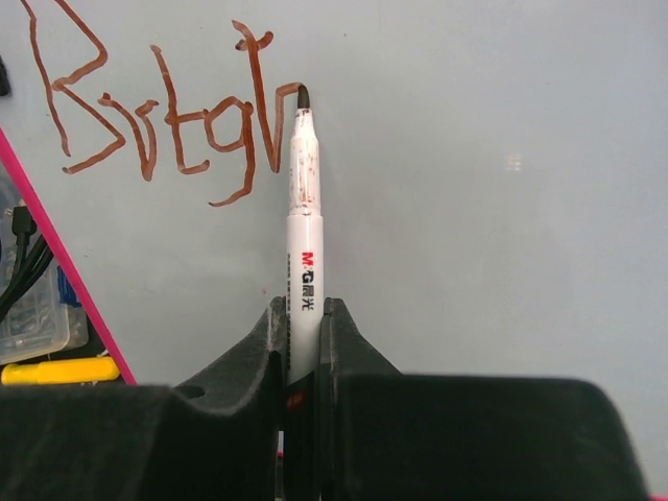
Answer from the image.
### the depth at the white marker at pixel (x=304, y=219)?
around 11.9 centimetres

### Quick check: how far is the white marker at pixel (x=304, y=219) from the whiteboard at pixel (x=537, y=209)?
around 8.5 centimetres

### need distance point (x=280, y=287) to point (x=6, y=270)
around 23.6 centimetres

